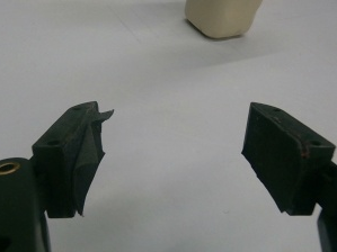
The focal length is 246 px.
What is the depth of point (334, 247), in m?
0.07
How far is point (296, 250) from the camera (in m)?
0.17
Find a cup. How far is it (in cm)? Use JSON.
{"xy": [222, 17], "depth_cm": 31.0}
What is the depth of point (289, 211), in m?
0.08
